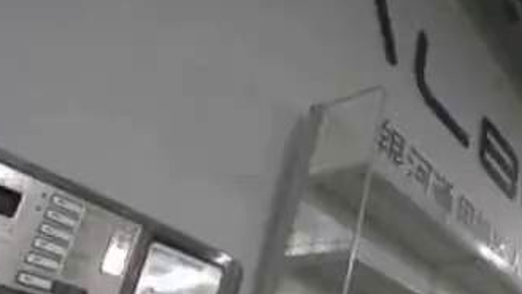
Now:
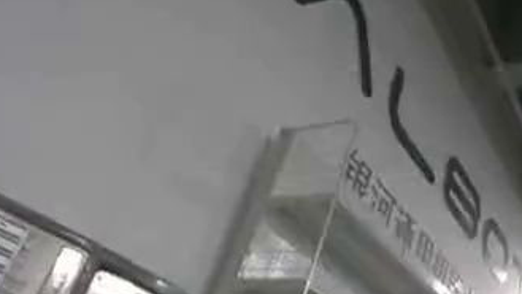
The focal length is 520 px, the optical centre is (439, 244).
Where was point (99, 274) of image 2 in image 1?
[153, 245]
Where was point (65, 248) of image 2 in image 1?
[120, 223]
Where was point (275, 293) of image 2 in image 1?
[322, 267]
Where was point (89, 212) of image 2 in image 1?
[140, 203]
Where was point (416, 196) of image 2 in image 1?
[451, 161]
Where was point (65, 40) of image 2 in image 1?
[98, 39]
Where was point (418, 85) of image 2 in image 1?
[441, 47]
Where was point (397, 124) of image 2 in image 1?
[425, 90]
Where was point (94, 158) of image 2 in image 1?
[138, 151]
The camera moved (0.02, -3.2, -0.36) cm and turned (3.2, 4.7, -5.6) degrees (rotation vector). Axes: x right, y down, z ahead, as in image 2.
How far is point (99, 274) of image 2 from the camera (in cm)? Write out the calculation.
In image 1: (153, 245)
Lens distortion: too large to triangulate
Depth ≈ 52.5 cm
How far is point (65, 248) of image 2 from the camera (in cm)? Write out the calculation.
In image 1: (120, 223)
Lens distortion: too large to triangulate
Depth ≈ 49.6 cm
